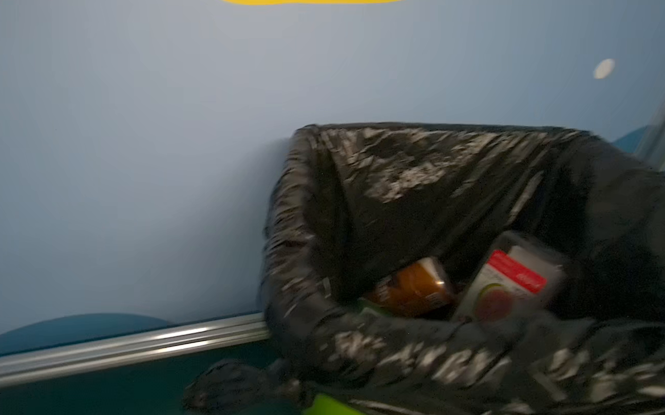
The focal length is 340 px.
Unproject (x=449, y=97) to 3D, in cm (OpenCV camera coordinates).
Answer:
(14.6, -13.1, 50.2)

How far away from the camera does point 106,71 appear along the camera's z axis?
0.33 metres

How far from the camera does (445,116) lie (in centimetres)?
51.5

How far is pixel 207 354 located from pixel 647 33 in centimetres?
77.5

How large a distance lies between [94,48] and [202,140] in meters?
0.13

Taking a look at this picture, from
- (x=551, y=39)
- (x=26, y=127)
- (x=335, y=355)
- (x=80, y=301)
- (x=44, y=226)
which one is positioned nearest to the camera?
(x=335, y=355)

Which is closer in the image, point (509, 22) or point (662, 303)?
point (662, 303)

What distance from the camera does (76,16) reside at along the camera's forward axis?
0.30 meters

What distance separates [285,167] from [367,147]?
0.411 feet

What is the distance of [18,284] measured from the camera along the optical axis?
393 mm

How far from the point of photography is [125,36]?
0.33m

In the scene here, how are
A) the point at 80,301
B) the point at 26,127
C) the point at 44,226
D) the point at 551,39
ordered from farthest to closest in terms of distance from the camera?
the point at 551,39 → the point at 80,301 → the point at 44,226 → the point at 26,127

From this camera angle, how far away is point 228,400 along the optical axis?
200 mm

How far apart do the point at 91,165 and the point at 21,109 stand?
0.264 feet

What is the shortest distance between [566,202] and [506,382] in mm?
270

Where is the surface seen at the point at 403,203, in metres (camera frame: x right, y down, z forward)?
(0.077, -0.001, 0.421)

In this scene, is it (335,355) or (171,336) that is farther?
(171,336)

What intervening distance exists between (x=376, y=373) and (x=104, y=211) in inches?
15.65

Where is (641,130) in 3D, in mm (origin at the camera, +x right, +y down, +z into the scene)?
(488, -112, 667)

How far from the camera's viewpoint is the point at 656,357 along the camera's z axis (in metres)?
0.16

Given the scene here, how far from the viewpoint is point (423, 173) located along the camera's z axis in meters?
0.41

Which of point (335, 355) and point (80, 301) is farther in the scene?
point (80, 301)

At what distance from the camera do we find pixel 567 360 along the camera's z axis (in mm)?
155
